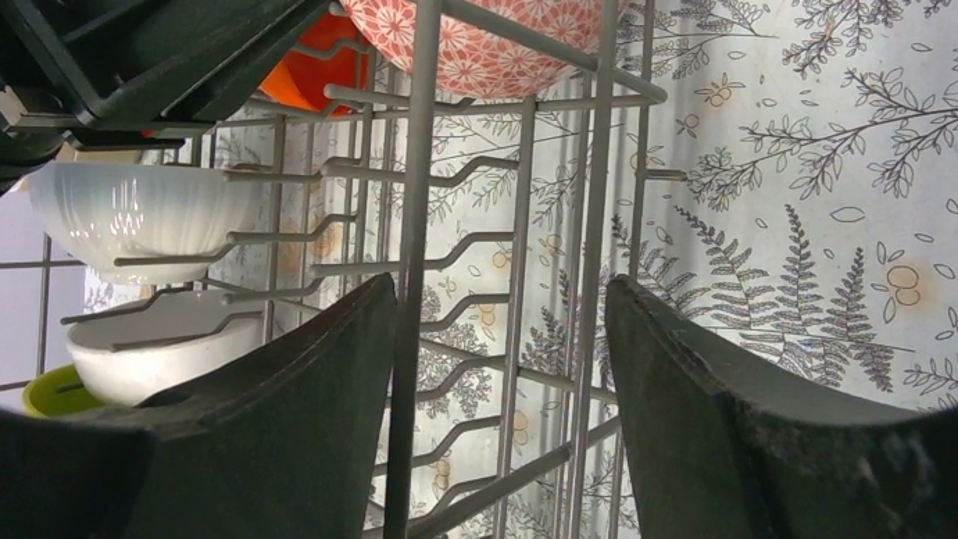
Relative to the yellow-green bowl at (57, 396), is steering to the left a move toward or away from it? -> toward
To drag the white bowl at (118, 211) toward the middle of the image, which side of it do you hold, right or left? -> right
